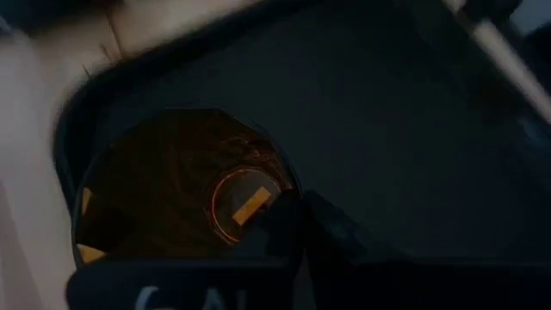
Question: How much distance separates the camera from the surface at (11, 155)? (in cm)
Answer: 23.8 centimeters

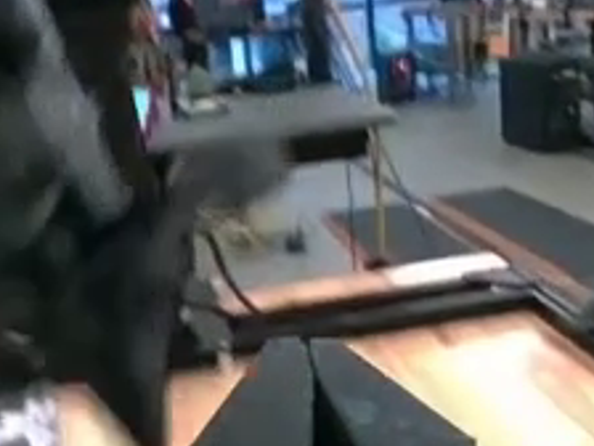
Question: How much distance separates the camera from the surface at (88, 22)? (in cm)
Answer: 53.6 centimeters

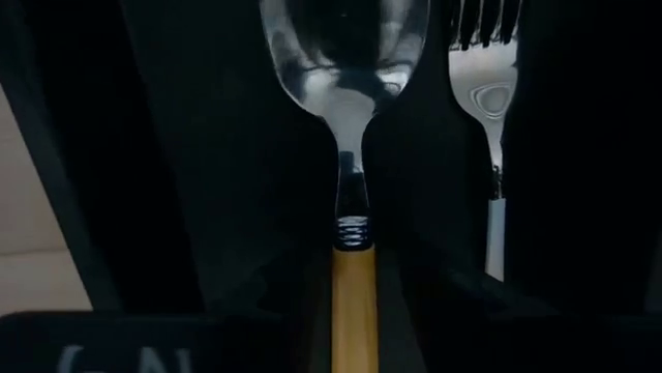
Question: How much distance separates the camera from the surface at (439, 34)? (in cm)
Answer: 9.4 centimeters

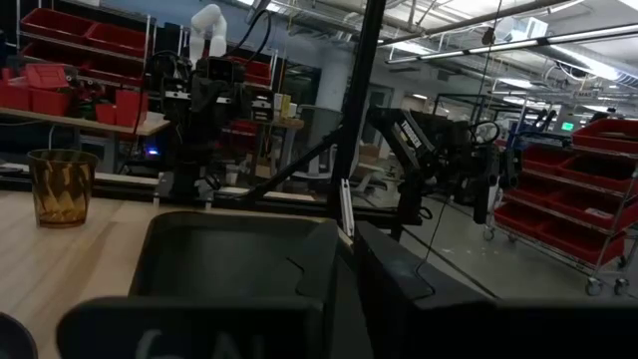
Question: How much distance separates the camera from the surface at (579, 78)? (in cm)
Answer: 463.0 centimeters

